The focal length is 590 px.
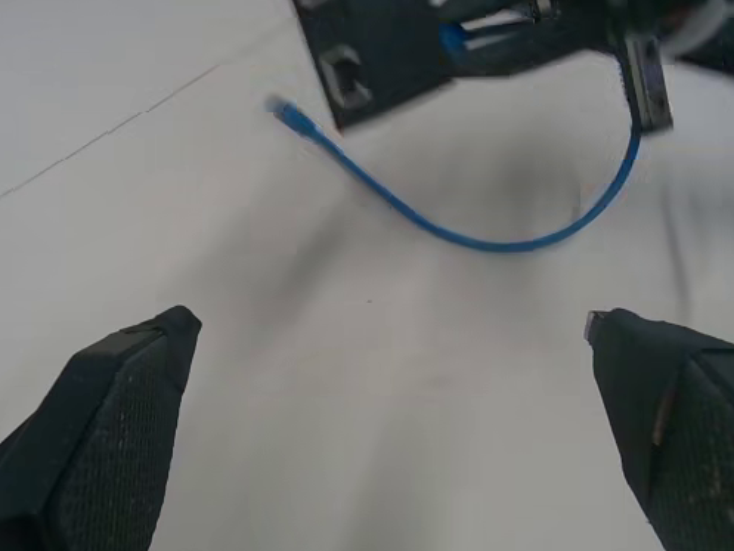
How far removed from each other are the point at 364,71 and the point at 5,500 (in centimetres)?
13.1

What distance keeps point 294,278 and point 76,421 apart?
0.705 feet

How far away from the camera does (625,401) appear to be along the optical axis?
89 millimetres

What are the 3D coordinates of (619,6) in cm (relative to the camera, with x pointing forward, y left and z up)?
(19.6, -8.4, 9.0)

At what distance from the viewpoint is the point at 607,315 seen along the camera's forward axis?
10.0 cm

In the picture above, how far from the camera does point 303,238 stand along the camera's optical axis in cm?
30.0

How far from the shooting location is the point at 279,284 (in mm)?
272

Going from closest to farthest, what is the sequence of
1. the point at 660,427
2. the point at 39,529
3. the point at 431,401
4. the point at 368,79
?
1. the point at 39,529
2. the point at 660,427
3. the point at 368,79
4. the point at 431,401

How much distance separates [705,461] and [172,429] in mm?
73

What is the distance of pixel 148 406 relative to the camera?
3.11 inches

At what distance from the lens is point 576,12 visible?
201mm

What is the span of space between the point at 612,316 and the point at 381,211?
0.778ft

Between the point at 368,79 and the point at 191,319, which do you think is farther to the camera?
the point at 368,79

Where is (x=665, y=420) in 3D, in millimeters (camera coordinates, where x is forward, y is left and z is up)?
(78, -39, -19)

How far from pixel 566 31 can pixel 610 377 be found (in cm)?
15.1

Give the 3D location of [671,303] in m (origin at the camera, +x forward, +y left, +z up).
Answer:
(0.321, -0.165, -0.015)

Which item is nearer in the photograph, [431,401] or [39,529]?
[39,529]

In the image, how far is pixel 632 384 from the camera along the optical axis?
0.285 feet

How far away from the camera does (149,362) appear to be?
0.264 feet

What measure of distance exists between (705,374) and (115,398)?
71 millimetres

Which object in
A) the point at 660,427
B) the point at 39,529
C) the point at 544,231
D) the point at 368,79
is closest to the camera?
the point at 39,529

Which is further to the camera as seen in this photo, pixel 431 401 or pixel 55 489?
pixel 431 401

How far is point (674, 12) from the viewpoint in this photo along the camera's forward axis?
193 mm
